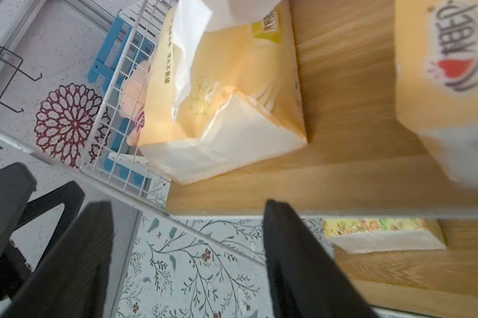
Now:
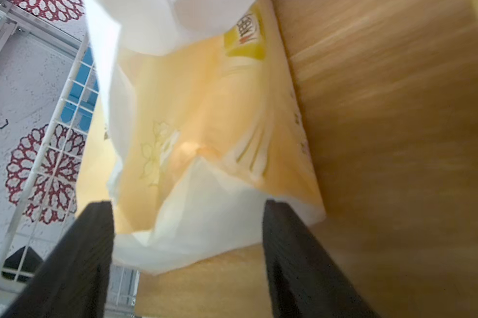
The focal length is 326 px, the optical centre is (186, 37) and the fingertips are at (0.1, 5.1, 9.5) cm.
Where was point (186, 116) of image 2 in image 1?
[224, 72]
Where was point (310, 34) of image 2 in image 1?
[314, 30]
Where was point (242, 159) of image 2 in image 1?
[260, 99]
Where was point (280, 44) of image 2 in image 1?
[291, 34]
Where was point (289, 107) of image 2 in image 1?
[292, 77]
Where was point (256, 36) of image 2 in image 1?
[275, 26]
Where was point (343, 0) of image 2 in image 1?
[341, 9]
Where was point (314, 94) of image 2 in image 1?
[310, 71]
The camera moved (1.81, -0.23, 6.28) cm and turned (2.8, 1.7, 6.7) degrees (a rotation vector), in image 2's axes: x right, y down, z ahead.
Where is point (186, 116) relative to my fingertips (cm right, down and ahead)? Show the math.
Match in image 1: (224, 72)
Lens distortion: small
Corrected for the turn = (224, 72) rotated by (-2.8, -1.7, -6.7) degrees = (219, 84)
Parallax in x = 219 - 186 = 33 px
Pixels from centre = 219 - 186 = 33 px
Depth = (focal length * move right - pixels from centre * move ahead) / parallax = (326 * 1.81 - 33 * 6.28) / 33 = (590.06 - 207.24) / 33 = 382.82 / 33 = 11.6 cm
Right of the camera ≈ 0.0 cm
Down from the camera ≈ 2.6 cm
Offset = (right, down, depth) - fingertips = (0.0, 2.6, 11.6) - (0.1, 5.1, 9.5) = (-0.1, -2.5, 2.1) cm
Between the fingers? no
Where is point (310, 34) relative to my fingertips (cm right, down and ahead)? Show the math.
Match in image 1: (314, 30)
Lens distortion: small
Corrected for the turn = (314, 30) rotated by (-2.8, -1.7, -6.7) degrees = (302, 32)
Parallax in x = 302 - 310 = -8 px, too small to triangulate
Estimated depth ≈ 16.4 cm
Right of the camera = (x - centre x) * depth / focal length = (310 - 186) * 16.4 / 326 = 6.2 cm
Down from the camera = (y - centre y) * depth / focal length = (34 - 37) * 16.4 / 326 = -0.2 cm
Offset = (right, down, depth) - fingertips = (6.2, -0.2, 16.4) - (0.1, 5.1, 9.5) = (6.1, -5.3, 6.9) cm
Between the fingers? no
